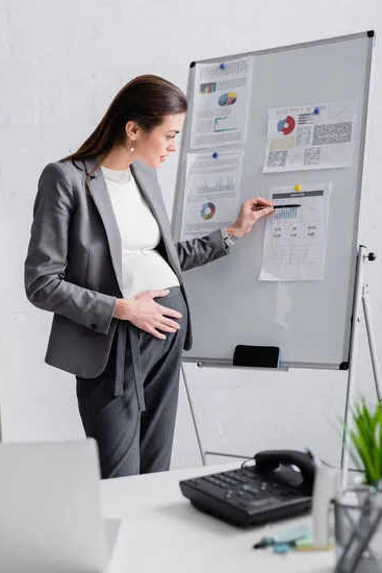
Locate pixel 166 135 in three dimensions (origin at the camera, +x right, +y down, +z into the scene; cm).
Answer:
(-7, -42, 214)

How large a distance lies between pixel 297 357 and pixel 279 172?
575 millimetres

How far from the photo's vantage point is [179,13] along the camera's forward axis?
318 cm

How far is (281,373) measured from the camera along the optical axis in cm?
324

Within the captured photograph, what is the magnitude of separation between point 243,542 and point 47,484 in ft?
0.97

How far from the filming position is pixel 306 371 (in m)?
3.23

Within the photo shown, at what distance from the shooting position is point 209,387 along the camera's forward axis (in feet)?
10.7

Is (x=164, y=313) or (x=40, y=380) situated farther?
(x=40, y=380)

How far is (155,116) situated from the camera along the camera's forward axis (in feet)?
6.85

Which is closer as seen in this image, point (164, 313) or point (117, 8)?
point (164, 313)

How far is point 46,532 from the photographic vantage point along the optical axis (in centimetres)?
91

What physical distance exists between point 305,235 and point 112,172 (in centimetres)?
60

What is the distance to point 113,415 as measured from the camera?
204 centimetres

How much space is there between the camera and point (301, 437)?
324 centimetres

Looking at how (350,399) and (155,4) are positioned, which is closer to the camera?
(350,399)

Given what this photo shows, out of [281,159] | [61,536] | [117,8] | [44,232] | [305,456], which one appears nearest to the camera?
[61,536]

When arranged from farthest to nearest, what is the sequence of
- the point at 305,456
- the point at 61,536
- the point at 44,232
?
the point at 44,232 > the point at 305,456 > the point at 61,536

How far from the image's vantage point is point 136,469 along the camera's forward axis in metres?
2.08

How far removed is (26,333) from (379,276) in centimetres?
147

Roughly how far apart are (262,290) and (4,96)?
4.85 feet

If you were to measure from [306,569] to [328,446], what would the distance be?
7.77 ft

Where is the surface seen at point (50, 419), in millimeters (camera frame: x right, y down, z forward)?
(-585, 552, 3208)

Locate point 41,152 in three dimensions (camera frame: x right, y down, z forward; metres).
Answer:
(-0.62, -0.55, 3.17)
